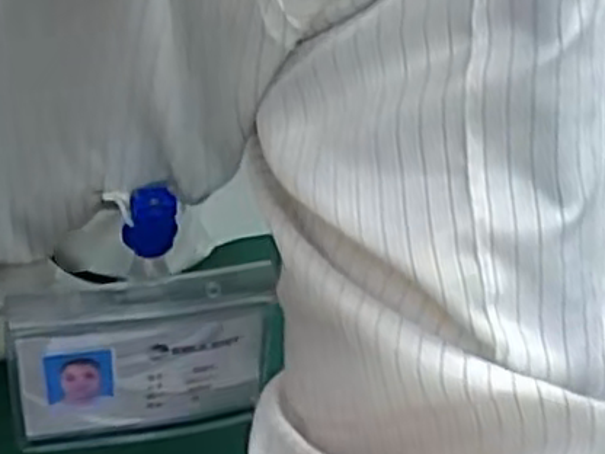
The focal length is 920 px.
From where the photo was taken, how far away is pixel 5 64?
25.0cm

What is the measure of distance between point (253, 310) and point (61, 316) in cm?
7.1

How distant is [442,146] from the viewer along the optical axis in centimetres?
21.7

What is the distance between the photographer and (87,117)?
268 millimetres

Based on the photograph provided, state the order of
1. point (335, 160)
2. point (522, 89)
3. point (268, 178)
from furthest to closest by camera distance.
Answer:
point (268, 178), point (335, 160), point (522, 89)

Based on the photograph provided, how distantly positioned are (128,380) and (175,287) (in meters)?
0.046

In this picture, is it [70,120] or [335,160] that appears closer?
[335,160]

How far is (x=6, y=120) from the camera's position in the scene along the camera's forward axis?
269 mm

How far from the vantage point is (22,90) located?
0.848 ft

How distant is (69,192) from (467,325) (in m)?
0.148

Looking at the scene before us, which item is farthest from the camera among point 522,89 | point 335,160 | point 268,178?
point 268,178

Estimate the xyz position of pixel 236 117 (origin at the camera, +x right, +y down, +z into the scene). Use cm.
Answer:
(-1.9, -3.1, 25.9)

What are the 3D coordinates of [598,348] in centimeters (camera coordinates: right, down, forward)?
(7.3, 3.0, 22.9)

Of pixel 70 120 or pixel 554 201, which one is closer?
pixel 554 201

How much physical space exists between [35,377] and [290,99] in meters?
0.167

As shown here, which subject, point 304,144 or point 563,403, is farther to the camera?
point 304,144

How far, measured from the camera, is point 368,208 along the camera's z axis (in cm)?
22.1

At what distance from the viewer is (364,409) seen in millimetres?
241

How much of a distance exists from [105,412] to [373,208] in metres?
0.182

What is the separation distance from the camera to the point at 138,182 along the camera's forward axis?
29.5 cm

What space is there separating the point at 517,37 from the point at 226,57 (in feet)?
0.253

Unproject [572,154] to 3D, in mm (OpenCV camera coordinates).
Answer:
(61, -16, 209)

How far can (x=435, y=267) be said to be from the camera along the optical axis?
0.214 m
